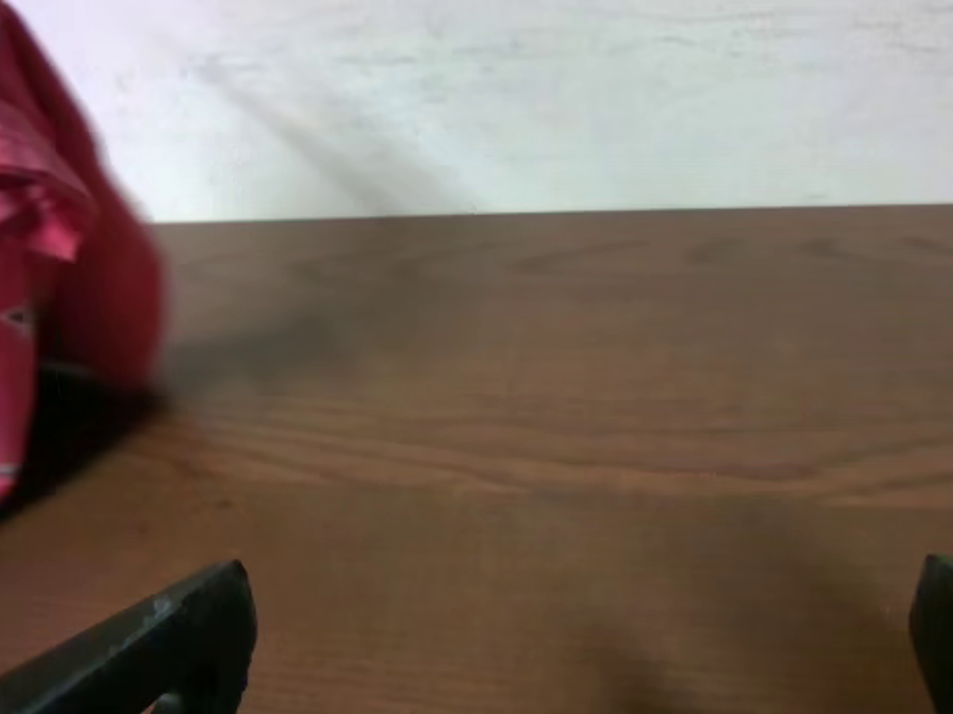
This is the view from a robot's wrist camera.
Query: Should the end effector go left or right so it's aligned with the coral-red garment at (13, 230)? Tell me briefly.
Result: The coral-red garment at (13, 230) lies to the gripper's left.
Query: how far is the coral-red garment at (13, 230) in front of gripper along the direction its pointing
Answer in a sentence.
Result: In the pointing direction, the distance still to close between the jaws and the coral-red garment at (13, 230) is 18.3 cm.
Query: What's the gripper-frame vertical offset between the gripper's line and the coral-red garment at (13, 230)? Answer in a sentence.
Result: In the end effector frame, the vertical misalignment between the approach axis and the coral-red garment at (13, 230) is 1.3 cm up.
